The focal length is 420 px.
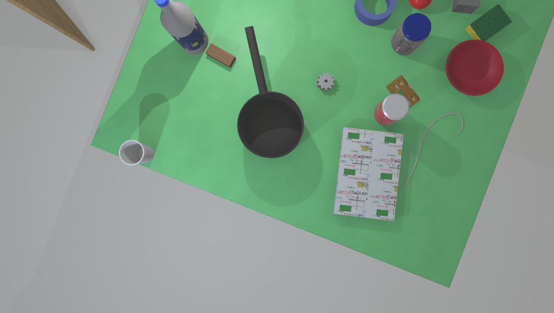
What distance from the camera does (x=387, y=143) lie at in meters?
1.122

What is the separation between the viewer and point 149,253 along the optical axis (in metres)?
1.898

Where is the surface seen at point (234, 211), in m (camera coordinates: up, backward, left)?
(-0.247, -1.886, 0.192)

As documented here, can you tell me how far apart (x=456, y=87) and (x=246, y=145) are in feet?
1.903

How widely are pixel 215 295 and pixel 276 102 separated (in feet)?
3.570

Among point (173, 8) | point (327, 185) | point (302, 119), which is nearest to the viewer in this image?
point (173, 8)

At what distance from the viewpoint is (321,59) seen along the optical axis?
116.3 cm

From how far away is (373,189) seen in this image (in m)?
1.120

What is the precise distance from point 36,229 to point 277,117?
1.416 m

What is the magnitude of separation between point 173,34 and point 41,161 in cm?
128.9

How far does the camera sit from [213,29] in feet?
3.875

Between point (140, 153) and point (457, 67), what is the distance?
2.954 feet

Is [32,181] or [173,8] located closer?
[173,8]

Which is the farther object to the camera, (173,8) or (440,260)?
(440,260)

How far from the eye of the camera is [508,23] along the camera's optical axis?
1.105 metres

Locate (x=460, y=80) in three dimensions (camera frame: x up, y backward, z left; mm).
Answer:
(206, -1138, -495)

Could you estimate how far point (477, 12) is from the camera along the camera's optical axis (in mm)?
1146

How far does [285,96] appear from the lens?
1074 millimetres

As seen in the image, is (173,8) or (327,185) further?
(327,185)

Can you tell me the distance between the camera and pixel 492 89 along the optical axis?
1.096 m

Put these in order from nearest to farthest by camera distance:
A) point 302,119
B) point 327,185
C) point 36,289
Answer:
point 302,119
point 327,185
point 36,289

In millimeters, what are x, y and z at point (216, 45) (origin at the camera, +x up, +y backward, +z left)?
(312, -1179, 169)

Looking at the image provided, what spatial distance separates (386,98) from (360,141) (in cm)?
14.7
